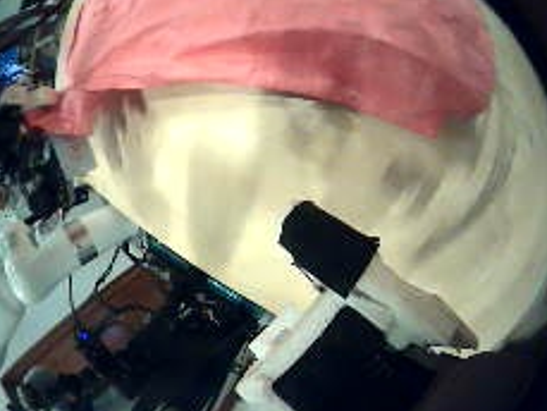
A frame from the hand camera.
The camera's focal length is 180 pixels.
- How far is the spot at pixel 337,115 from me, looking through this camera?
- About 12.8cm
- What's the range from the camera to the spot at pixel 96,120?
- About 21.3cm
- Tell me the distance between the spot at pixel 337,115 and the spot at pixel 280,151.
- About 5.4cm
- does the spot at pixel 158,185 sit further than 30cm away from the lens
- No
